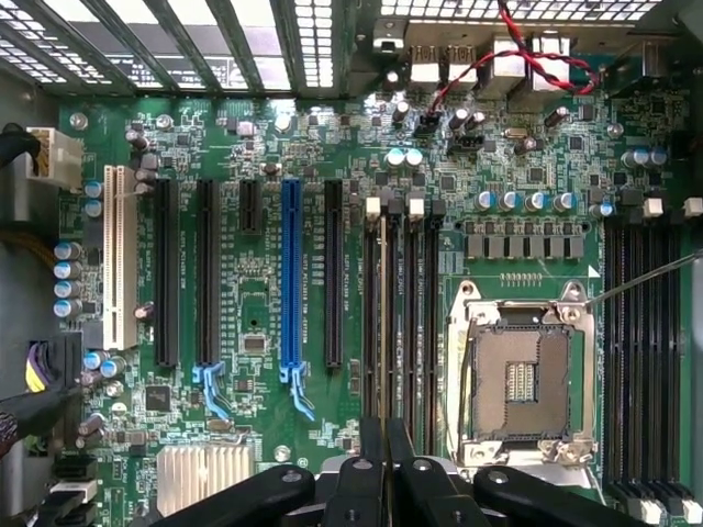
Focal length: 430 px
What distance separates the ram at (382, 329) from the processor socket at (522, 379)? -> Around 7.7 centimeters.
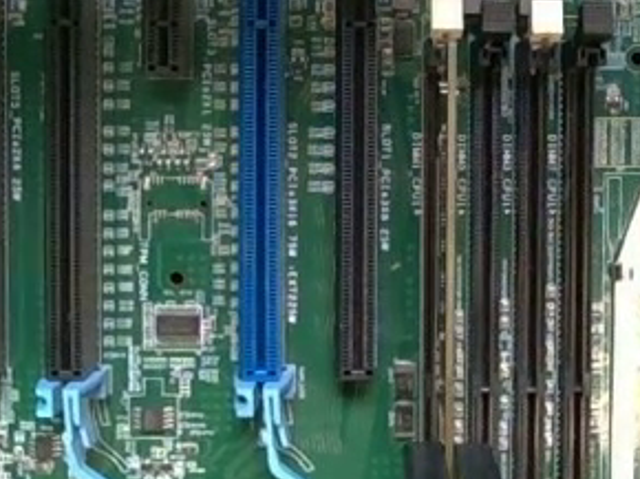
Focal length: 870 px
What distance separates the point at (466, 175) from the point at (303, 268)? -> Around 4.2 centimeters.
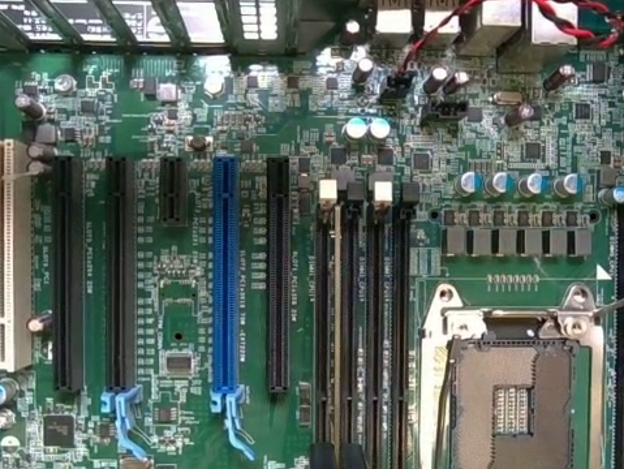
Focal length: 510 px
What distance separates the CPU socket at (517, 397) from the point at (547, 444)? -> Around 2.3 centimeters.
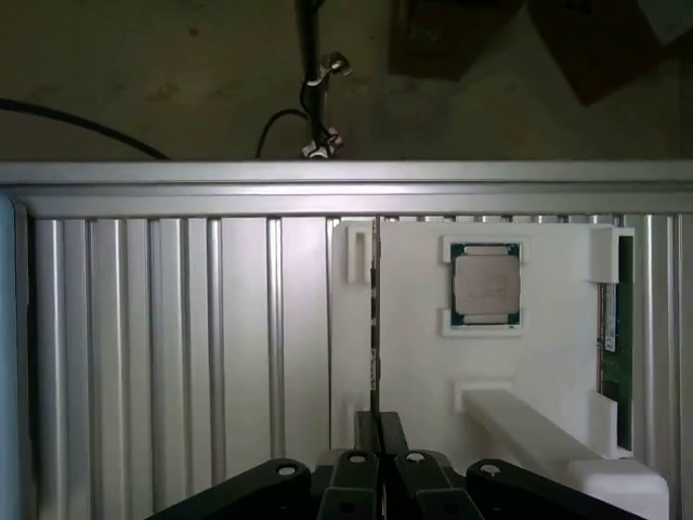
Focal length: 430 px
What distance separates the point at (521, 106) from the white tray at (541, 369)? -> Around 108.0 centimeters.
